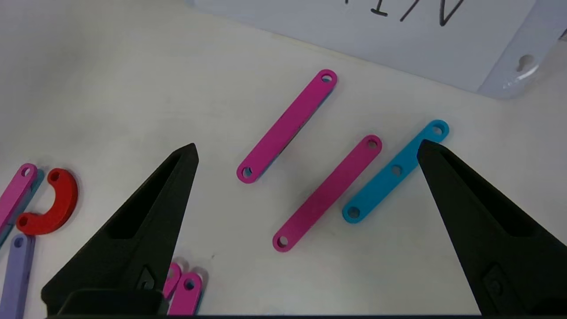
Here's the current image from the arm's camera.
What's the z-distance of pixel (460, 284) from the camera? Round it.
Roughly 22cm from the viewpoint.

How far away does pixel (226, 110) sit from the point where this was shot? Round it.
Approximately 28cm.

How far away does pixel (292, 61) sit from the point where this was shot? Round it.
Depth: 28cm.

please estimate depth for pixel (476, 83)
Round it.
25cm from the camera.

